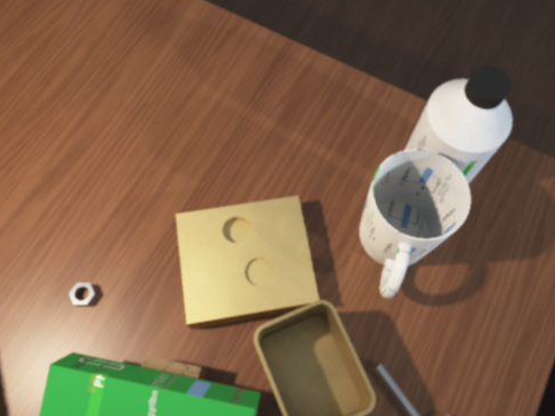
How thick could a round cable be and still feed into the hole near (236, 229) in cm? 2.5 cm
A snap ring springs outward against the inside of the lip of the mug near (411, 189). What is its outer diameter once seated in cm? 7.4 cm
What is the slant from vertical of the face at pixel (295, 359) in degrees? 90°
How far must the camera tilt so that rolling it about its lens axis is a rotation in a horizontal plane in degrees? 21°
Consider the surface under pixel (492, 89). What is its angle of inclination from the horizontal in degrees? 0°
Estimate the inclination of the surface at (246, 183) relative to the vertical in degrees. 90°
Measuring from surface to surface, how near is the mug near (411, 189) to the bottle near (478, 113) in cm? 0.9 cm
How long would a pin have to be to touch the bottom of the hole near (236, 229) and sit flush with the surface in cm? 0.9 cm
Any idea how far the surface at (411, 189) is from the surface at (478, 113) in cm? 10.1 cm
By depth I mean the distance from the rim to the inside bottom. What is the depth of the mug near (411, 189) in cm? 9.5 cm
